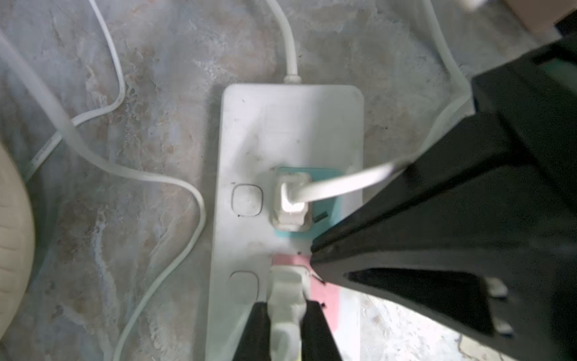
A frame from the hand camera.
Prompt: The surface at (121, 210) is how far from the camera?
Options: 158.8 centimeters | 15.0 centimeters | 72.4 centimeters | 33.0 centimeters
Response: 15.0 centimeters

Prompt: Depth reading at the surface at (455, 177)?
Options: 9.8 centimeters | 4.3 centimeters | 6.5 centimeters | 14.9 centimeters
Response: 6.5 centimeters

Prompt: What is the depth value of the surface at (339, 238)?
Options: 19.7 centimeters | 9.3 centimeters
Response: 9.3 centimeters

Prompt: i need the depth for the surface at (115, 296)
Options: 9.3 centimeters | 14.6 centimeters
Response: 14.6 centimeters

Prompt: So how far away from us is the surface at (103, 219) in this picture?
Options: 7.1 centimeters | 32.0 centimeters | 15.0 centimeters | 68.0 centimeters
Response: 15.0 centimeters

